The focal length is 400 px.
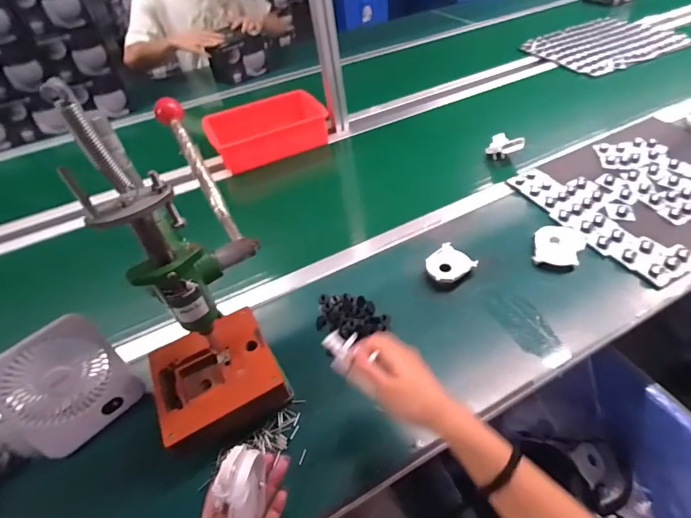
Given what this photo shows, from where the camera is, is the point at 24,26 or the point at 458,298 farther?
the point at 24,26

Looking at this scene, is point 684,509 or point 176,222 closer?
point 176,222

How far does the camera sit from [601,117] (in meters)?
1.231

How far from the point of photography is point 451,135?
1.292 m

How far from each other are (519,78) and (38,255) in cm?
148.9

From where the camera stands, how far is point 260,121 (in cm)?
119.4

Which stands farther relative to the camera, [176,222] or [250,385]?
[250,385]

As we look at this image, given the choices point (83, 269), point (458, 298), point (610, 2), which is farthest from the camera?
point (610, 2)

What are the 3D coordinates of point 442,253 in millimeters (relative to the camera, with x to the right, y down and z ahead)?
(177, -12, 715)

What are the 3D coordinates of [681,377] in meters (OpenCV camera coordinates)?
(0.935, 0.326, 1.071)

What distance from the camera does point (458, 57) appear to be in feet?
5.756

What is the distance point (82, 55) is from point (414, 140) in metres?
1.079

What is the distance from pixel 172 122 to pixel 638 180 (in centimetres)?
86.8

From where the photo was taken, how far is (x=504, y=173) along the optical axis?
0.954 meters

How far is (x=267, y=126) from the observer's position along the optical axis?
121.2cm

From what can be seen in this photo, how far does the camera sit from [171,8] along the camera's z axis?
1539mm

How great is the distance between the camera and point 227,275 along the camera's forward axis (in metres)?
1.118

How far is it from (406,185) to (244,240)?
931 mm

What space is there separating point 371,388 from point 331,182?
0.876 m

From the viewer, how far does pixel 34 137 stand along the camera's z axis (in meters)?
1.331

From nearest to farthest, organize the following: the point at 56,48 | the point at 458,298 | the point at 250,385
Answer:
the point at 250,385 → the point at 458,298 → the point at 56,48

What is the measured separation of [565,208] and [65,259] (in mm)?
1320

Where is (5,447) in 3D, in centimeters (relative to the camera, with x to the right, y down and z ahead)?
(-43.1, 23.9, 56.2)
